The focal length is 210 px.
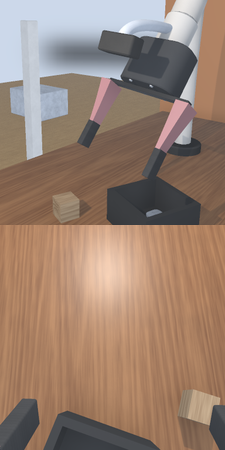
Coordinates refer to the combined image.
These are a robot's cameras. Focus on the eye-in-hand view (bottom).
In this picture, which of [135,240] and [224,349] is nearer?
[224,349]

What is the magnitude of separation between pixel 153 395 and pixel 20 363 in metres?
0.163

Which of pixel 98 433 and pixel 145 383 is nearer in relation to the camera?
pixel 98 433

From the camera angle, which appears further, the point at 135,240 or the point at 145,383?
the point at 135,240

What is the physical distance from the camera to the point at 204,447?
0.233 metres

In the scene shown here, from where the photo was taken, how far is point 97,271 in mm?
291

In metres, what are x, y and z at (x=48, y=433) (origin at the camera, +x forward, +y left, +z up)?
(0.232, 0.070, -0.105)

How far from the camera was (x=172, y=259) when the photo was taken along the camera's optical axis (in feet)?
0.990

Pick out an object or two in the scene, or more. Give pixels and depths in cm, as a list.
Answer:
- cube (197, 406): 21.6 cm

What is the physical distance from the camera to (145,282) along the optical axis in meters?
0.289

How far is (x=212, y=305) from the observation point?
0.931ft

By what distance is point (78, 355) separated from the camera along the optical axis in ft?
0.842

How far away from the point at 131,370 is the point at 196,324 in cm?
11.0

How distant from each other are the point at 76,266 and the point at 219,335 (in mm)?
219

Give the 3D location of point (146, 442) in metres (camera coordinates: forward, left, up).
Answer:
(0.208, -0.034, -0.106)

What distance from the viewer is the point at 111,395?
24.5 centimetres

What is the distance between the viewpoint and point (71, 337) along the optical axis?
263mm

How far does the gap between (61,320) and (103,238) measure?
5.49 inches
